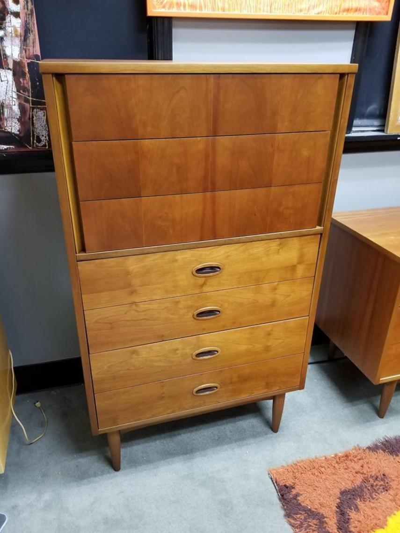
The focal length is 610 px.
Give me the width of the wooden highboy dresser, please. Report lengths in metres. Answer in JSON. Answer: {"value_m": 0.78}
Estimate the distance from the camera to the wooden highboy dresser. Report lengths in metres. Answer in JSON. Answer: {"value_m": 1.82}
Report the depth value at the wood drawer front at 198,104. Report lengths in metres. Answer in JSON. Answer: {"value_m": 1.66}
which is larger the wooden highboy dresser or the wood drawer front at 198,104
Answer in JSON. Answer: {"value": "wooden highboy dresser"}
What's the length of the vector from the wooden highboy dresser at 194,229 to the wood drawer front at 198,104 (metres)? Answer in JSON. Answer: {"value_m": 0.37}
